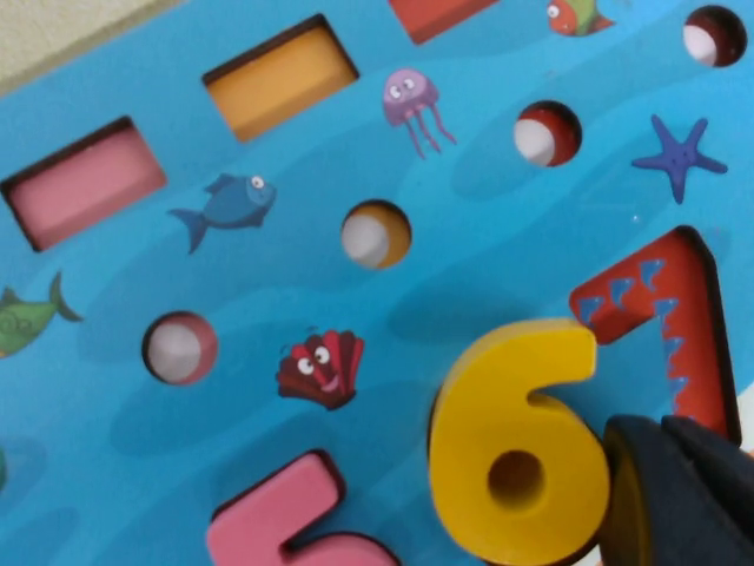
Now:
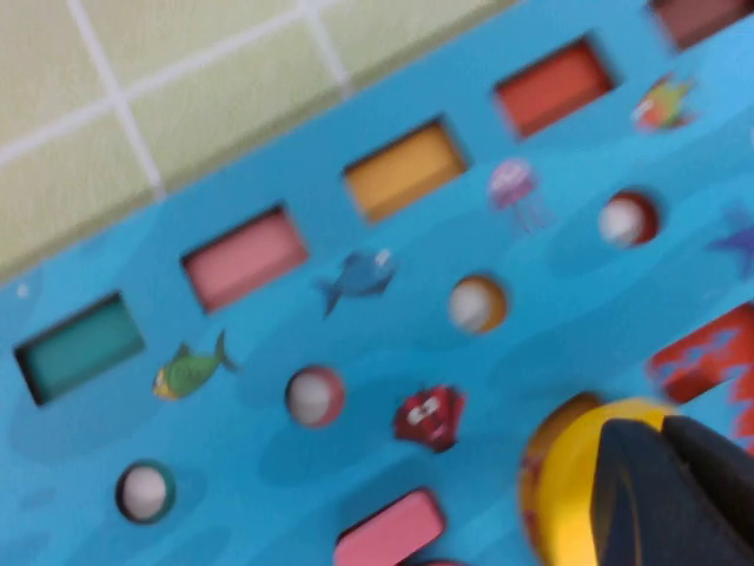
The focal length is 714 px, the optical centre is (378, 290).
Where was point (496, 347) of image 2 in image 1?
[397, 283]
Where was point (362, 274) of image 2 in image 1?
[234, 201]
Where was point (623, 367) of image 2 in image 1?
[539, 301]
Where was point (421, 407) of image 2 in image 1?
[311, 357]
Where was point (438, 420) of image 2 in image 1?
[332, 371]
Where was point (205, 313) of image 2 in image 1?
[35, 251]
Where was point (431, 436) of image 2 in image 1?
[324, 390]
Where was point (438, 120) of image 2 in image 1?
[321, 22]
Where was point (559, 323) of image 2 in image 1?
[467, 254]
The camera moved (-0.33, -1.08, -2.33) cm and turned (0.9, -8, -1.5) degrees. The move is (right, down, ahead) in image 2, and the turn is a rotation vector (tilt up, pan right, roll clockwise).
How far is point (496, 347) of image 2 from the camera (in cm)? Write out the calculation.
In image 1: (397, 283)
Lens distortion: small
With the camera's turn undone = (397, 283) rotated by (-0.9, 8, 1.5) degrees = (498, 296)
Shift in y = 296 - 347 = -51 px
Pixels from centre = 296 - 290 = 6 px
Depth = (focal length * move down - pixels from centre * move ahead) / shift = (714 * (-1.08) - 6 * (-2.33)) / (-51) = (-771.12 - (-13.98)) / (-51) = -757.14 / (-51) = 14.8 cm
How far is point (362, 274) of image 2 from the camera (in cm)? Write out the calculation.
In image 1: (234, 201)
Lens distortion: small
With the camera's turn undone = (234, 201) rotated by (-0.9, 8, 1.5) degrees = (338, 211)
Shift in y = 211 - 274 = -63 px
Pixels from centre = 211 - 290 = -79 px
Depth = (focal length * move down - pixels from centre * move ahead) / shift = (714 * (-1.08) - (-79) * (-2.33)) / (-63) = (-771.12 - 184.07) / (-63) = -955.19 / (-63) = 15.2 cm
